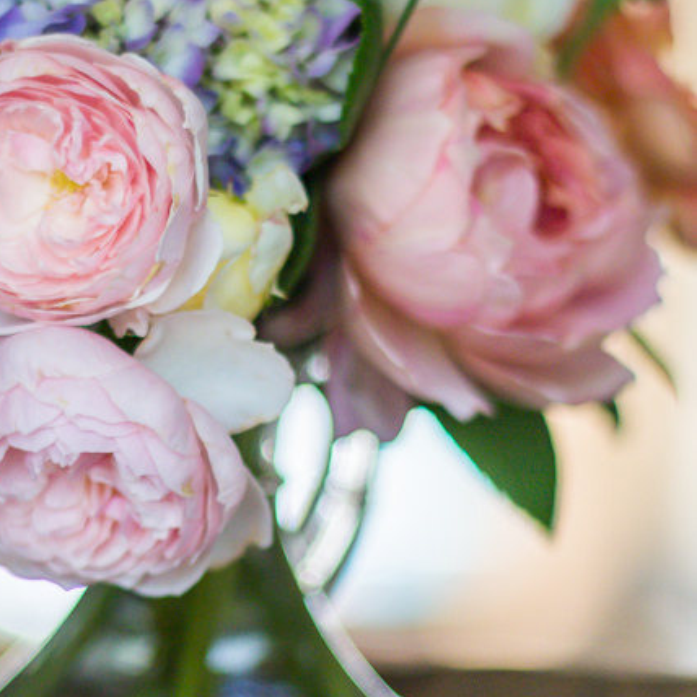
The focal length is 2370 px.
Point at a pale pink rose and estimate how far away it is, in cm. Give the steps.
Location: (481, 233)
Endpoints: (471, 416), (487, 18)
Size in pixels = sqrt((487 - 471)^2 + (416 - 18)^2) = 398 px
Actual size: about 8.8 cm
Depth = focal length * actual size / size in pixels = 2370 * 8.8 / 398 = 52.4 cm
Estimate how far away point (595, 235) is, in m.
0.528
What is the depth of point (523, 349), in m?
0.531
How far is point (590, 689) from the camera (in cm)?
70.9
